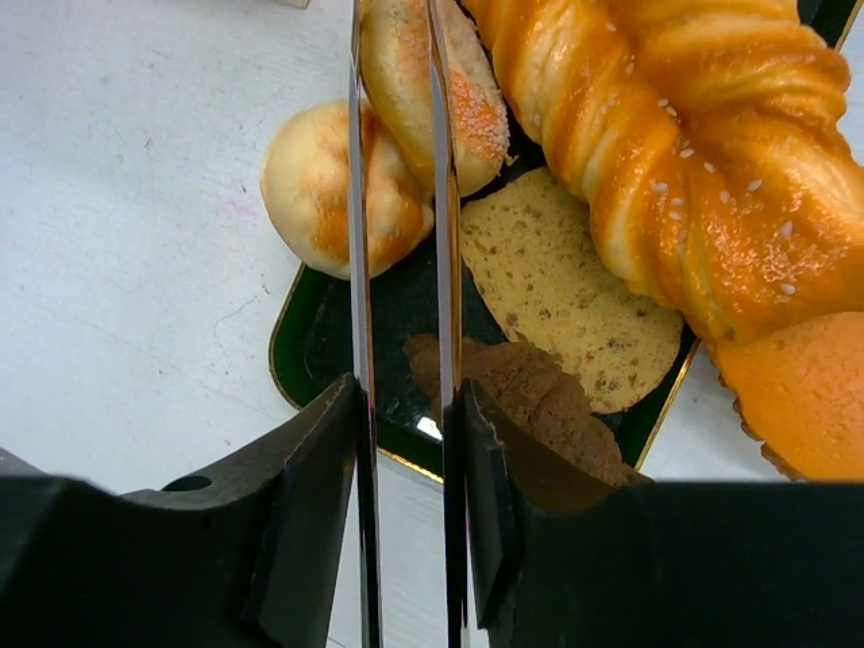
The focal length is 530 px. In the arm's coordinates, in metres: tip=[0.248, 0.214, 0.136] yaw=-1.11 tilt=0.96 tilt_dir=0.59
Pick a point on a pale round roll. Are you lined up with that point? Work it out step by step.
Pale round roll: pixel (307, 172)
Going straight down, the gripper lands at: (464, 377)
Offset right in the picture ≈ -0.049 m
Offset up in the picture ≈ 0.079 m
Picture right, in the arm's axes = (cos(yaw), sin(yaw)) = (cos(-1.11), sin(-1.11)) = (0.445, -0.896)
Picture up, in the arm's axes = (-sin(yaw), cos(yaw)) = (0.896, 0.445)
Move = offset right * picture right + offset up * picture up = -0.049 * (0.445, -0.896) + 0.079 * (0.896, 0.445) = (0.049, 0.079) m
Goal = tip + move = (0.248, 0.214) + (0.049, 0.079) = (0.297, 0.293) m
Distance to move = sqrt(0.049^2 + 0.079^2) = 0.093 m
Lined up (within 0.02 m)? 0.093 >= 0.02, so no
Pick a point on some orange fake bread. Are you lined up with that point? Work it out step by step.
Orange fake bread: pixel (394, 41)
Going straight down, the gripper lands at: (464, 377)
Offset right in the picture ≈ -0.010 m
Offset up in the picture ≈ 0.114 m
Picture right, in the arm's axes = (cos(yaw), sin(yaw)) = (cos(-1.11), sin(-1.11)) = (0.445, -0.896)
Picture up, in the arm's axes = (-sin(yaw), cos(yaw)) = (0.896, 0.445)
Move = offset right * picture right + offset up * picture up = -0.010 * (0.445, -0.896) + 0.114 * (0.896, 0.445) = (0.098, 0.060) m
Goal = tip + move = (0.248, 0.214) + (0.098, 0.060) = (0.346, 0.274) m
Distance to move = sqrt(0.098^2 + 0.060^2) = 0.115 m
Lined up (within 0.02 m)? 0.115 >= 0.02, so no
